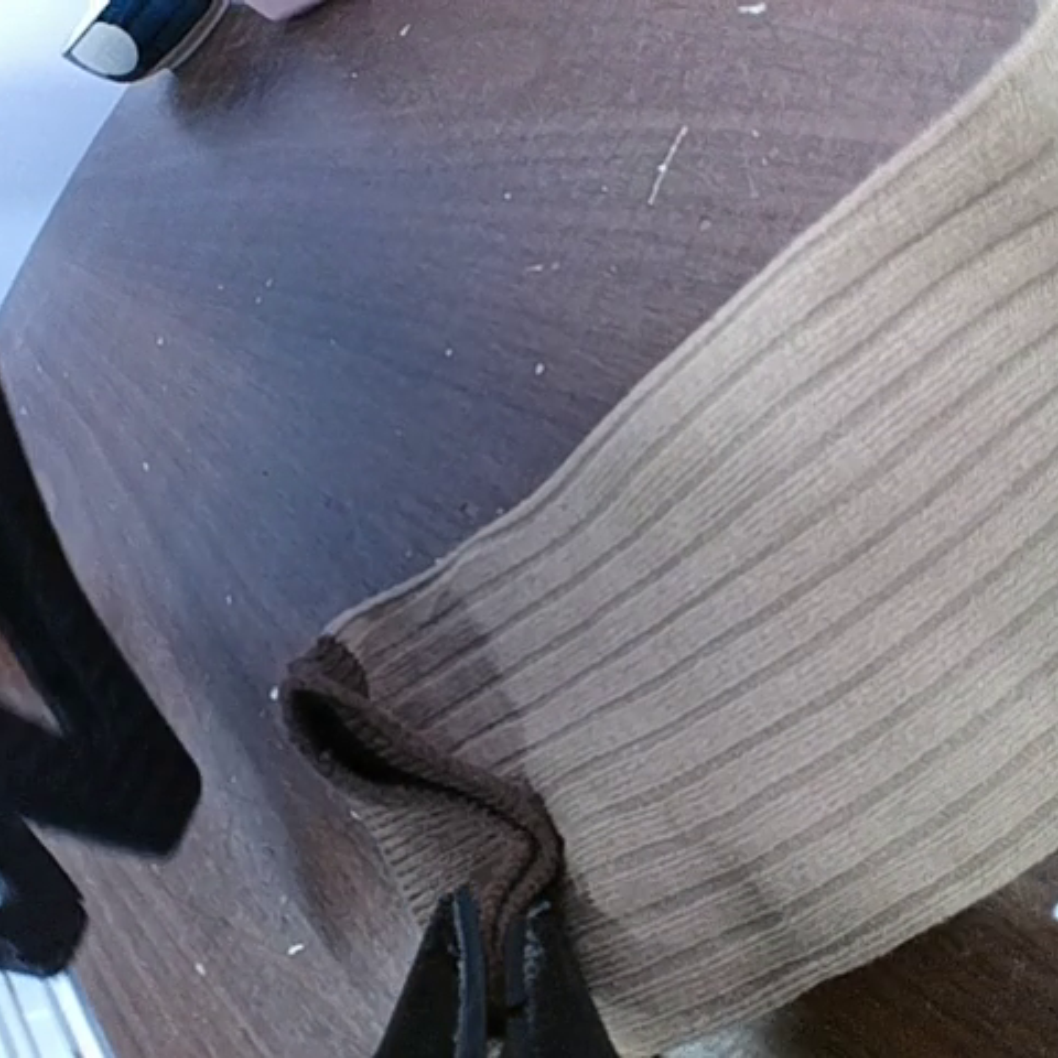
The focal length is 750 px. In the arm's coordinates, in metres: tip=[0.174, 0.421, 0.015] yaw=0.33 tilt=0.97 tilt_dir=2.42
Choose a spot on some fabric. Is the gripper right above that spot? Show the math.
Fabric: at (818, 649)
Where the gripper would land: (516, 920)
Offset right in the picture ≈ 0.046 m
Offset up in the picture ≈ 0.032 m
Picture right, in the arm's axes = (cos(yaw), sin(yaw)) = (cos(0.33), sin(0.33)) = (0.946, 0.324)
Picture up, in the arm's axes = (-sin(yaw), cos(yaw)) = (-0.324, 0.946)
Move = offset right × picture right + offset up × picture up = 0.046 × (0.946, 0.324) + 0.032 × (-0.324, 0.946) = (0.033, 0.045) m
Target = tip + move = (0.174, 0.421) + (0.033, 0.045) = (0.207, 0.466) m
Distance to move = √(0.033² + 0.045²) = 0.056 m
Lined up (within 0.02 m)? 0.056 ≥ 0.02, so no
